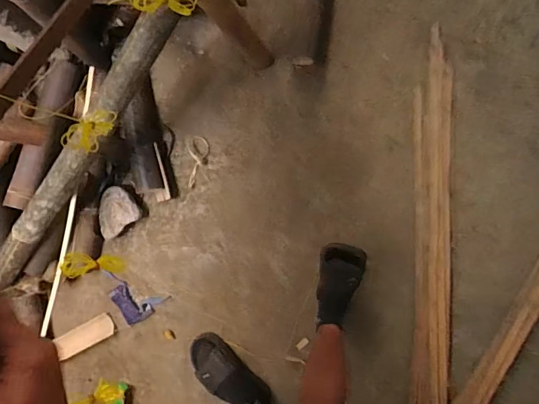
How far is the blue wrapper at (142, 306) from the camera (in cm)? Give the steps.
Edges: (103, 272), (169, 298)
Physical size: about 20.3 cm
Apparent size = sqrt((169 - 103)^2 + (298 - 272)^2) = 71 px
Focal length: about 450 px
Distance = focal length * physical size / apparent size = 450 * 20.3 / 71 = 128.7 cm
